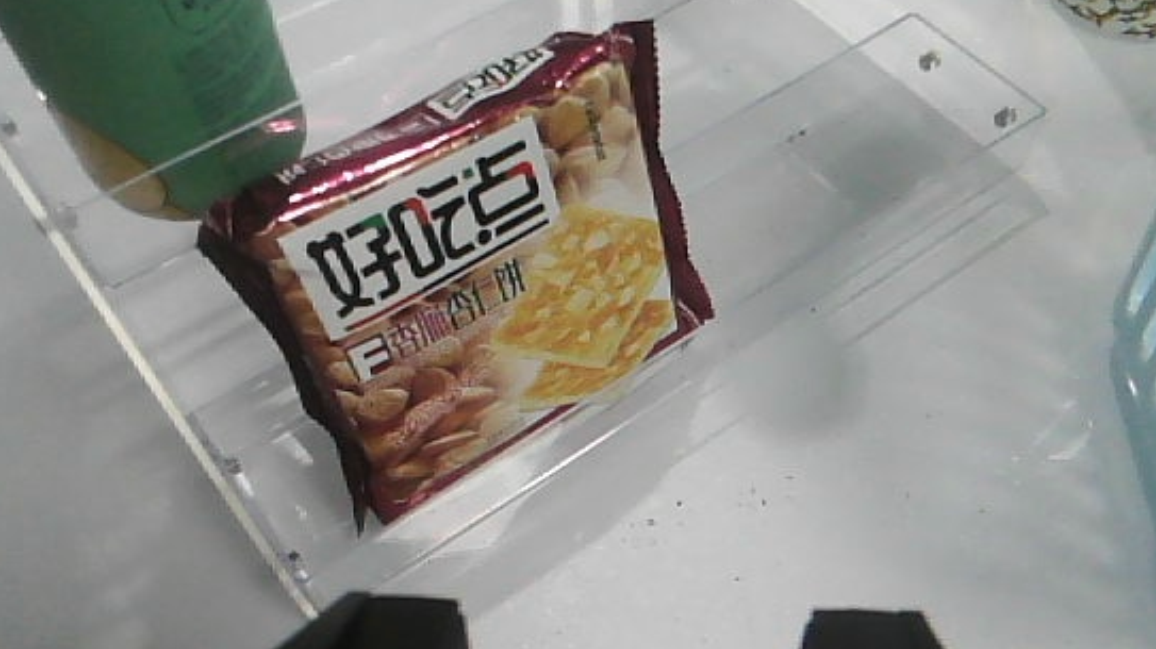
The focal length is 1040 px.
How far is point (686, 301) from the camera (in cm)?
38.7
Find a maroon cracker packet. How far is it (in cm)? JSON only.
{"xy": [458, 273], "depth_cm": 30.8}
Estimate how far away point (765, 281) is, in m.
0.426
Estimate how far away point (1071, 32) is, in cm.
50.5
